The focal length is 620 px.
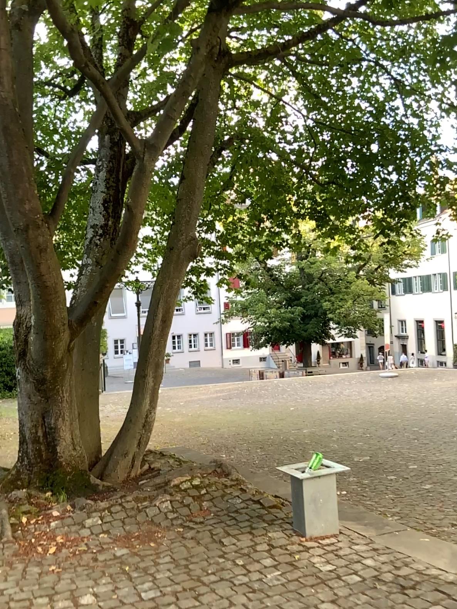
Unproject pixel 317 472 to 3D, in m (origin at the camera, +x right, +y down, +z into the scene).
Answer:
(0.58, 1.08, 3.98)

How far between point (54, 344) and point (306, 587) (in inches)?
103

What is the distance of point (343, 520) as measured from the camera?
4.17 metres

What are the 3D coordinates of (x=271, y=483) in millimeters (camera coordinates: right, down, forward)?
(341, 1413, 4876)

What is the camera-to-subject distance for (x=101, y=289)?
14.7ft

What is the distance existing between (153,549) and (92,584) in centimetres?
53

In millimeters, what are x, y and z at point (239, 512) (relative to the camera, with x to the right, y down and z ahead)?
(78, 1432, 4255)

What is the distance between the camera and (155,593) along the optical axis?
122 inches

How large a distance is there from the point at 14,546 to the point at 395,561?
7.41 ft

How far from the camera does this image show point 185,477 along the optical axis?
4992mm

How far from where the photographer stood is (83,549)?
373 cm

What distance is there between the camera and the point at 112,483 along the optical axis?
191 inches

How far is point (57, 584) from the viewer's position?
10.6 feet

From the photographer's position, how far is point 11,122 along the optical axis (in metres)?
3.81

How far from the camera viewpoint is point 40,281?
4.43 metres
